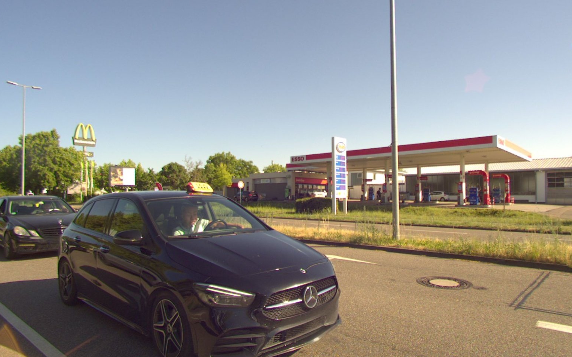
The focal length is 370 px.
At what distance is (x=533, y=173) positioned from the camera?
48132 millimetres

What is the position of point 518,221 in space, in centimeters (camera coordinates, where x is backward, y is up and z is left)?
(-2180, -250, -1389)

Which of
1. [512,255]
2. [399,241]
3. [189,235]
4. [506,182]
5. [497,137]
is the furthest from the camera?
[506,182]

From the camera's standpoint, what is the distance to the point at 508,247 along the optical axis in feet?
25.7

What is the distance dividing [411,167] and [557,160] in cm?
2188

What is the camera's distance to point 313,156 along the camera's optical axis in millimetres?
43532

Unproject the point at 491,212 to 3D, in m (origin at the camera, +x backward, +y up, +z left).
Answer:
(-27.43, -2.45, -15.37)

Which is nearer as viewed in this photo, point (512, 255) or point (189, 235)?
point (189, 235)

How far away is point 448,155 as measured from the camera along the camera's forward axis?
36241 mm

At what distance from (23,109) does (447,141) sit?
118 feet

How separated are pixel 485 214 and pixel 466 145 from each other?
723cm

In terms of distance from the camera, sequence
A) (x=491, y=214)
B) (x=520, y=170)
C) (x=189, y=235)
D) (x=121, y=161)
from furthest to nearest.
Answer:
1. (x=121, y=161)
2. (x=520, y=170)
3. (x=491, y=214)
4. (x=189, y=235)

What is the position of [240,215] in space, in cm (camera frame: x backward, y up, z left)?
(-488, -47, 59)

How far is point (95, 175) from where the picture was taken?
77.5 metres

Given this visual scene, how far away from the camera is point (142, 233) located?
462 centimetres

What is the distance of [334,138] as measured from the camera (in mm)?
31170

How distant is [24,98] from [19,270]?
1160 inches

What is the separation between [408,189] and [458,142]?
28.9m

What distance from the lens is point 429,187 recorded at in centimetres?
4629

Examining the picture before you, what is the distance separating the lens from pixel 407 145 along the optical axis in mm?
35678

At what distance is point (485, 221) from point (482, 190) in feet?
70.3

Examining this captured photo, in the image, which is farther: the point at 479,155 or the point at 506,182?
the point at 506,182

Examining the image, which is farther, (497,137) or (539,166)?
(539,166)
